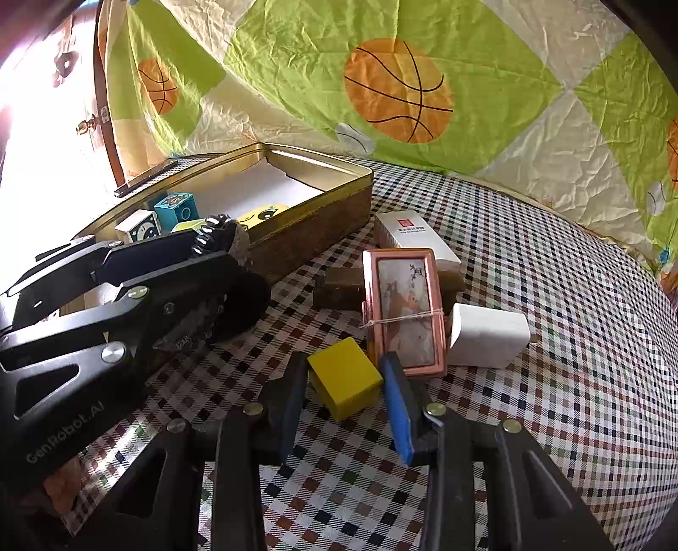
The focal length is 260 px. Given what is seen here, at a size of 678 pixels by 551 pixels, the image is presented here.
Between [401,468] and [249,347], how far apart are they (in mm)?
109

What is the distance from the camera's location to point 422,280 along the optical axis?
0.452 feet

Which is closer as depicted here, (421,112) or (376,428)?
(376,428)

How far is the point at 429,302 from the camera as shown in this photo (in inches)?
5.29

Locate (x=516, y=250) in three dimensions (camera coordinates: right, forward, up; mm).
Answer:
(188, 232, 45)

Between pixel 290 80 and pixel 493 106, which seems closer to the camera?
pixel 493 106

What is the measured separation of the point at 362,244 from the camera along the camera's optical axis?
8.86 inches

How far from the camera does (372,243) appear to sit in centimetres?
22.7

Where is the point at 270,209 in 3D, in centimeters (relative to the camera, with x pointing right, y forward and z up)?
(-5.6, 19.1, 6.4)

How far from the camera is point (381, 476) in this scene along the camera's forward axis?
0.329 feet

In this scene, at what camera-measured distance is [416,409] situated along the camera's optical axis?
0.254 ft

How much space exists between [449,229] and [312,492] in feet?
0.830

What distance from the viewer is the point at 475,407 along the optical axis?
0.123 meters

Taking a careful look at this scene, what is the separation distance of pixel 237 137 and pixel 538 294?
537 mm

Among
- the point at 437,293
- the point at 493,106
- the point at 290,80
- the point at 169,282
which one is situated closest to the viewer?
the point at 169,282

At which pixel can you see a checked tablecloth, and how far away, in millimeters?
(530,263), 215 millimeters

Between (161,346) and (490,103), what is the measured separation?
409mm

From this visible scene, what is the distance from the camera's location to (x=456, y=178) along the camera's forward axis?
0.344 meters
